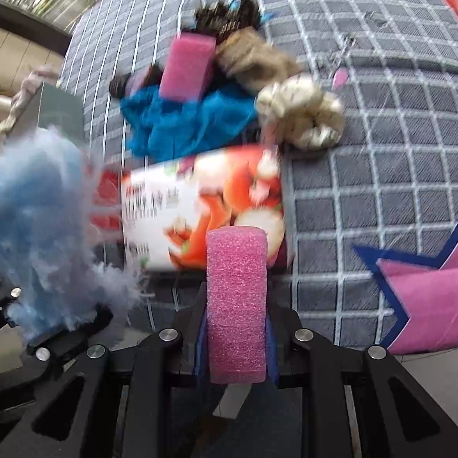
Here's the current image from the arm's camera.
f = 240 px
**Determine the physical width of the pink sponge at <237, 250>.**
23 mm

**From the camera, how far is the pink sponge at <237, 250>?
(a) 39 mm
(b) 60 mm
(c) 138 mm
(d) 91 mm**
(d)

